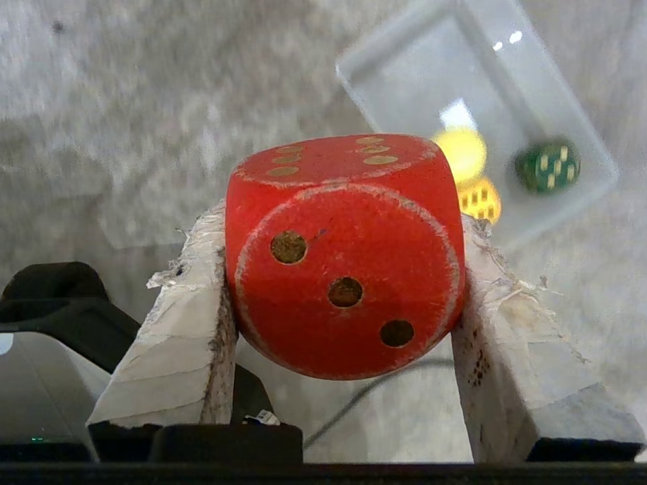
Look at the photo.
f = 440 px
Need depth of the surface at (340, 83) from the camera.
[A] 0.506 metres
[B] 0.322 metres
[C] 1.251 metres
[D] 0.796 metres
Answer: A
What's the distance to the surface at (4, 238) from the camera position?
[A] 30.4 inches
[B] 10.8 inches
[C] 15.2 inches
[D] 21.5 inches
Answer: D
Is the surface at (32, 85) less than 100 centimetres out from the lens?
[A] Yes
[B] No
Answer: A
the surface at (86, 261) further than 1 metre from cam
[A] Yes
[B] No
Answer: B
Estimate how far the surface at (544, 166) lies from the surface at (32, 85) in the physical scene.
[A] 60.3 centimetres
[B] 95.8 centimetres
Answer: A
